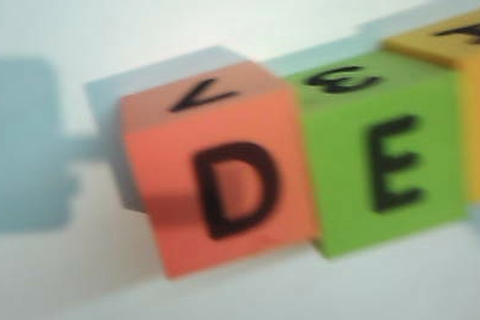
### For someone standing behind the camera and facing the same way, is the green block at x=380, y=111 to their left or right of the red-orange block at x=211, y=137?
right

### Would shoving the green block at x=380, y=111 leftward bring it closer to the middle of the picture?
yes

